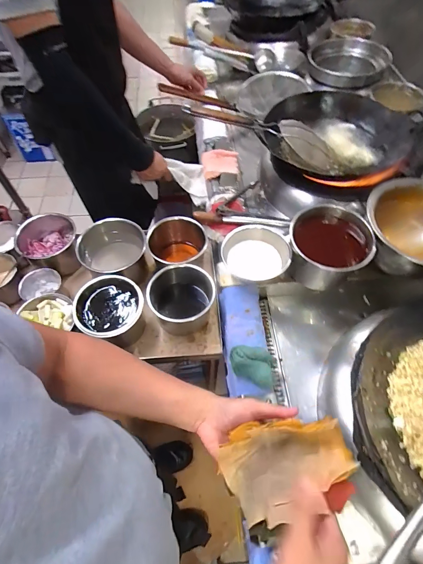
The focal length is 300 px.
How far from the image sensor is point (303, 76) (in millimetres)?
1293

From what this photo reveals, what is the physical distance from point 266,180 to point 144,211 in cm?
48.1

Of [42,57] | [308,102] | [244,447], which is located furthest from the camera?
[308,102]

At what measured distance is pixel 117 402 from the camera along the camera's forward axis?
0.392 meters

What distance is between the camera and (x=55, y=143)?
0.947 meters

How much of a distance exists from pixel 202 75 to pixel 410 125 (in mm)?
748

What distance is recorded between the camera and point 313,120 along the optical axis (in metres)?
1.044

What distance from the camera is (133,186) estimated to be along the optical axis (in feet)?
3.585

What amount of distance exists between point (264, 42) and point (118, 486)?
1797 mm

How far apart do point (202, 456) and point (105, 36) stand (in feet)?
4.594

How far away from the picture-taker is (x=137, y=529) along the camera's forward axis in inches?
10.25

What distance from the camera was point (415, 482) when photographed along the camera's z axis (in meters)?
0.483

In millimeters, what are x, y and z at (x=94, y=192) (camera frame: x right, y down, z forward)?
(-437, -329, 1122)

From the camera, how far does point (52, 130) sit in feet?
2.966

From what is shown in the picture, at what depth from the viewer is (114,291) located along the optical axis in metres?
0.730

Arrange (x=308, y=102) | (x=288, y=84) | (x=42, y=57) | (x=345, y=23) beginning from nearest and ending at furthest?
1. (x=42, y=57)
2. (x=308, y=102)
3. (x=288, y=84)
4. (x=345, y=23)

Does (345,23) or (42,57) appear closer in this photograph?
(42,57)

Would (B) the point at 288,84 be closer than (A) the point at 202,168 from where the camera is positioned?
No

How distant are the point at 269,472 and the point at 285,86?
136.3 cm

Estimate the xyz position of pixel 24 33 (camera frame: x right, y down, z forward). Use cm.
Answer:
(-38.3, -50.5, 62.6)

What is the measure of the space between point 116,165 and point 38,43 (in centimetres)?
38.4

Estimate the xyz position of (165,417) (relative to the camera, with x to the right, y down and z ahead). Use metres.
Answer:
(-0.065, 0.187, 0.404)

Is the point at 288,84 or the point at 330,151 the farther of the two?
the point at 288,84
